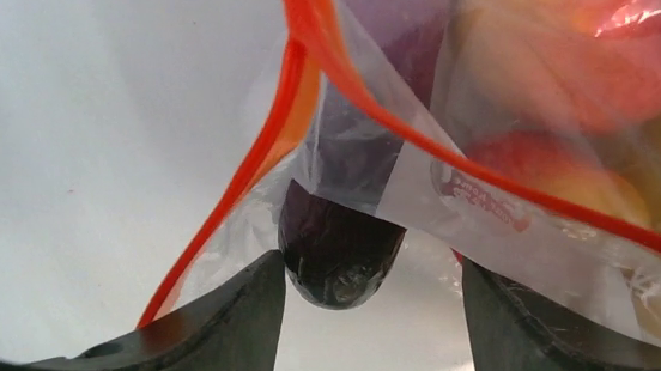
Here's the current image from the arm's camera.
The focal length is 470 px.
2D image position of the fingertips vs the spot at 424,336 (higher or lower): higher
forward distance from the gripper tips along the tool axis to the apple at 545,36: 0.072 meters
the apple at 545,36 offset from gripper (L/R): right by 0.062 meters
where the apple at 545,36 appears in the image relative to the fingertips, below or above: above
